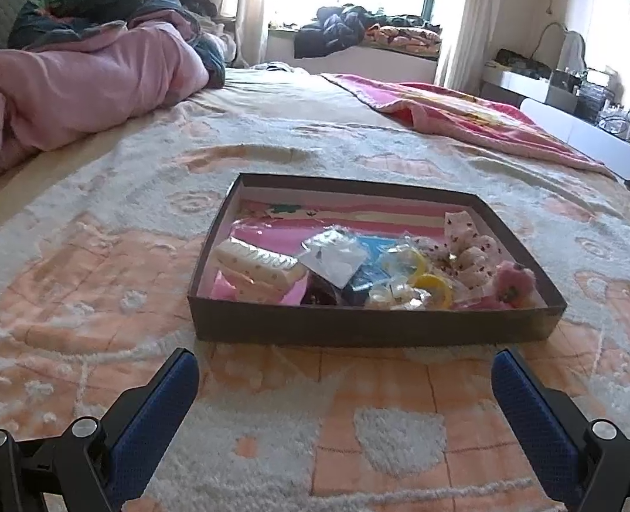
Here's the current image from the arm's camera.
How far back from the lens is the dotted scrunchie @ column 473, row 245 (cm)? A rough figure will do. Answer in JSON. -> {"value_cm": 30}
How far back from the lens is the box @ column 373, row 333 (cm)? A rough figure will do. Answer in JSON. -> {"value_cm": 24}
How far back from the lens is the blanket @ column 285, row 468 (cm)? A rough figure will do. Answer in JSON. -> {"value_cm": 17}
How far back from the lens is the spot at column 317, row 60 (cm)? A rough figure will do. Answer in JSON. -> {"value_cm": 248}
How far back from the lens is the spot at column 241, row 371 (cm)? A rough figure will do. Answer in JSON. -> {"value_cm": 22}
